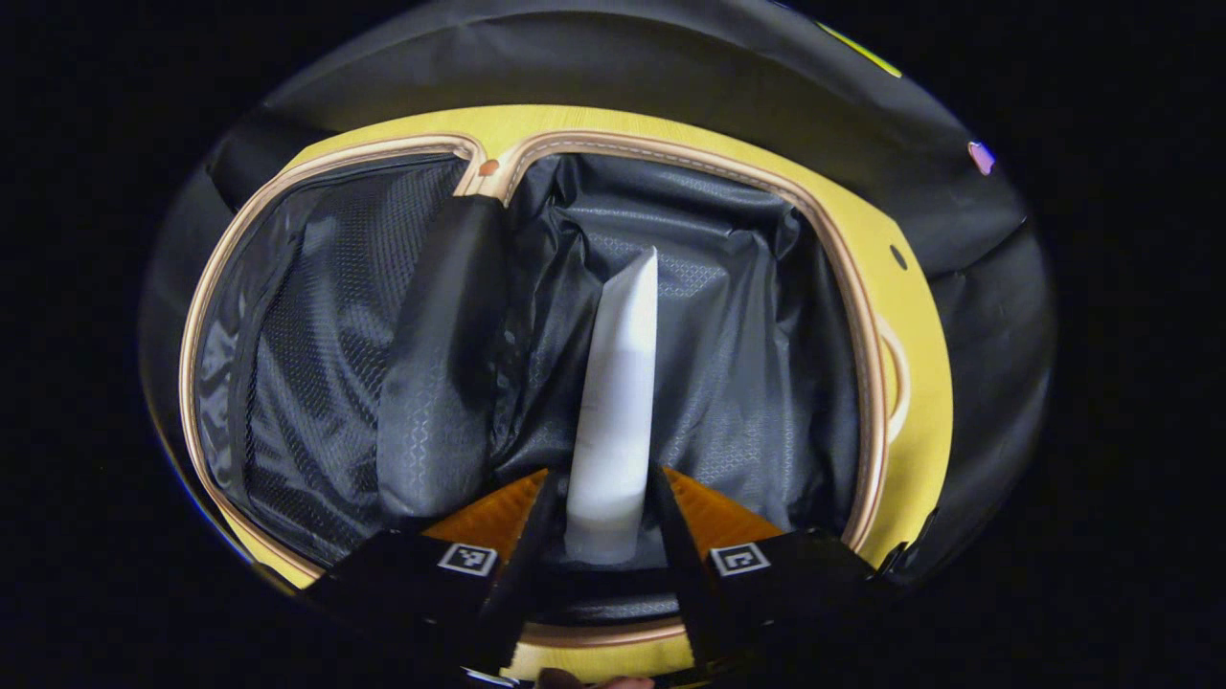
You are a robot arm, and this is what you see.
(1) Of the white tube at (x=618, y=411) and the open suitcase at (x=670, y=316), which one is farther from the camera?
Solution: open suitcase
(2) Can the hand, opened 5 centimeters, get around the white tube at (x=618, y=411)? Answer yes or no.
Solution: Yes
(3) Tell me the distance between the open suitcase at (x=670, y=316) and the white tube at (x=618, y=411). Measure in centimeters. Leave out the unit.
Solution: 8.2
